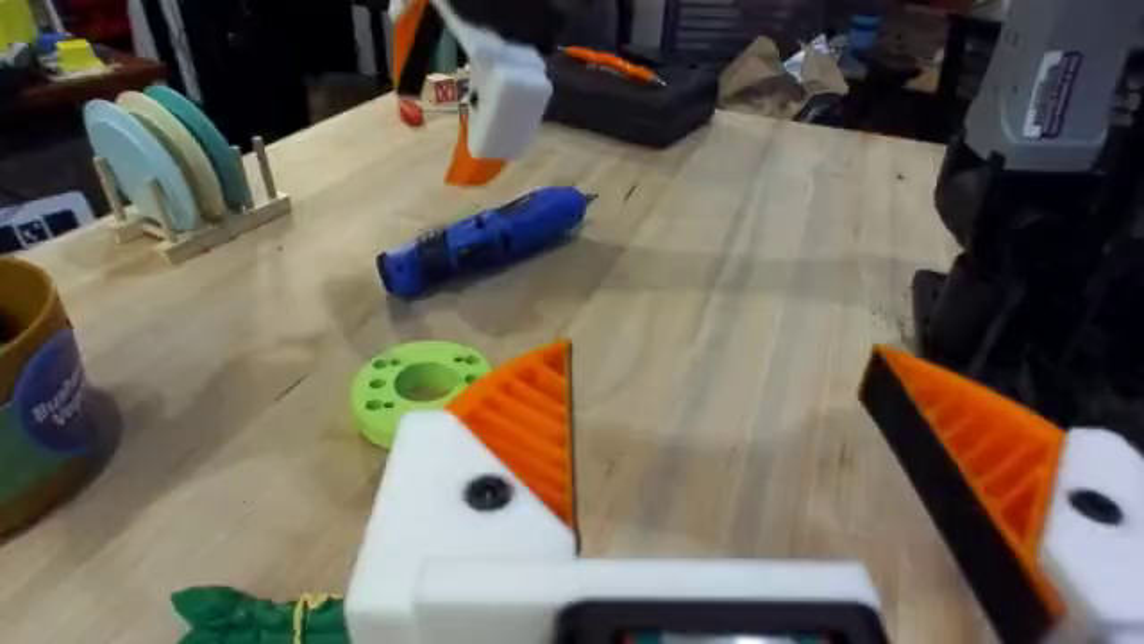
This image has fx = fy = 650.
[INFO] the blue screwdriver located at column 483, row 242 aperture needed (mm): 47
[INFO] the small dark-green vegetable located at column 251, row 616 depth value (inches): 11
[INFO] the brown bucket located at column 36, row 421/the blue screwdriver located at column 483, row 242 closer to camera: brown bucket
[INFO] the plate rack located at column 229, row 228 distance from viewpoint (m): 0.57
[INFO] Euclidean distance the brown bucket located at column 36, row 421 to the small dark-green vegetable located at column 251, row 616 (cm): 15
